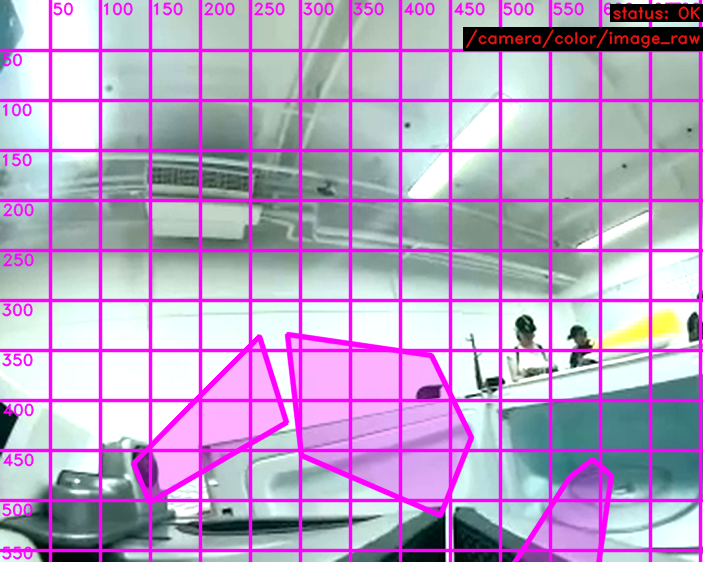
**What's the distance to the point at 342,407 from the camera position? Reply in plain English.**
It's roughly 9.9 ft from the lens.

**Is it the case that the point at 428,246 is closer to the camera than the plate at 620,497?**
No

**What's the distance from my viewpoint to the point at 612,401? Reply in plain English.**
About 1.3 ft from the camera.

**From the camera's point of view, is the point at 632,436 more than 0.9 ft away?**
Yes

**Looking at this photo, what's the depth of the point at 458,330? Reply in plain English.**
Estimated at 12.4 ft.

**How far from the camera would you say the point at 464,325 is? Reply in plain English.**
The depth is 12.6 ft.

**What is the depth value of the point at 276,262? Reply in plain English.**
Depth: 11.6 ft.

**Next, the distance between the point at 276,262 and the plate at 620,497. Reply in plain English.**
Somewhere around 11.5 ft.

